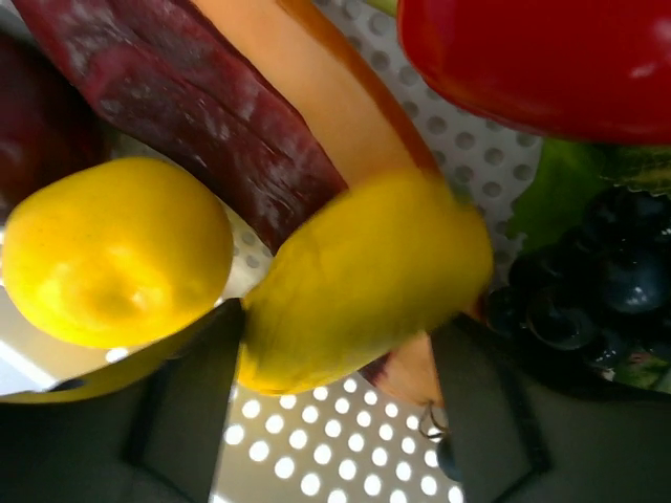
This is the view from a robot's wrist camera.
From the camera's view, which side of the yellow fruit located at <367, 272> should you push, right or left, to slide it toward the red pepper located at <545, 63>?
left
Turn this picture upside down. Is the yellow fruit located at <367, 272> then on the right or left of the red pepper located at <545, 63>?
right
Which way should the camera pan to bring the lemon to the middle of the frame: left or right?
left
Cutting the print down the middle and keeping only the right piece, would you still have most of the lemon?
no
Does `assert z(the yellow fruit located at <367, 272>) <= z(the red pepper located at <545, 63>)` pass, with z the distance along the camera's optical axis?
no
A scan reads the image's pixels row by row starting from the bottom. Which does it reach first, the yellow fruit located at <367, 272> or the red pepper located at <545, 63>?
the yellow fruit
